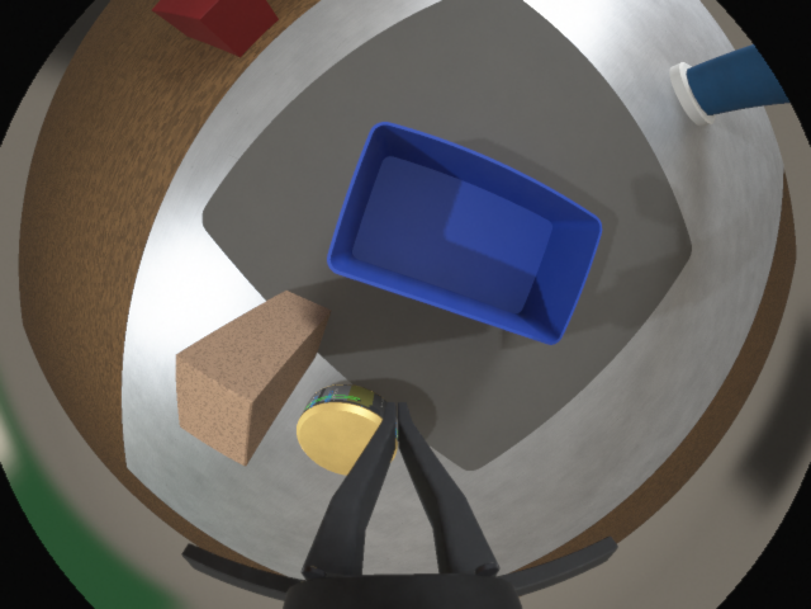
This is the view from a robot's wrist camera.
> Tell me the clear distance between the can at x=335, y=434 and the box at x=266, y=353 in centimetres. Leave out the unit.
2.6
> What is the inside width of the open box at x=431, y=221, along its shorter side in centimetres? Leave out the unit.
7.8
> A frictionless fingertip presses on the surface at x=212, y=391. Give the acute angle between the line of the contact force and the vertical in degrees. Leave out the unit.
0
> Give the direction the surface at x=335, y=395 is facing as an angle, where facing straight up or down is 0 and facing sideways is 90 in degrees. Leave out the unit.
90
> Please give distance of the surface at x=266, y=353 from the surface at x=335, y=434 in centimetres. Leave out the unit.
11.0
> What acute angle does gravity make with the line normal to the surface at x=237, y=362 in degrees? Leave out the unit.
90
